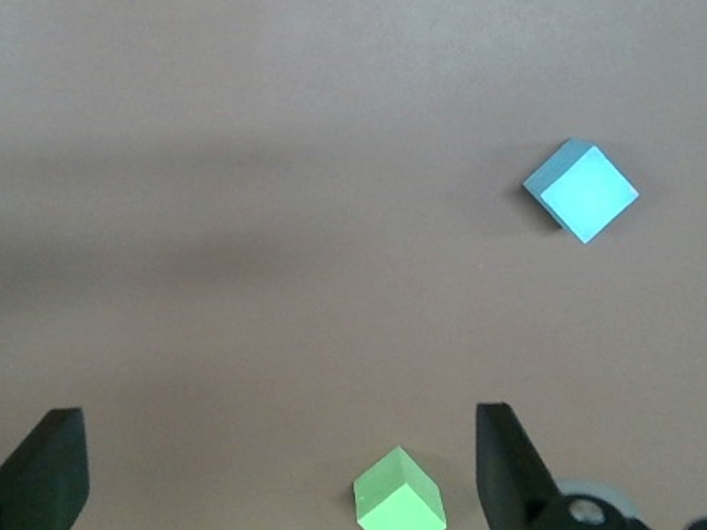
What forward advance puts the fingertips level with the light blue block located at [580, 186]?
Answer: 0.383 m.
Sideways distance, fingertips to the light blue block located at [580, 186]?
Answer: Right 0.224 m.
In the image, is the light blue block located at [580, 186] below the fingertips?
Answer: No.
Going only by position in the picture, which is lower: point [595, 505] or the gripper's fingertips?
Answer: Point [595, 505].
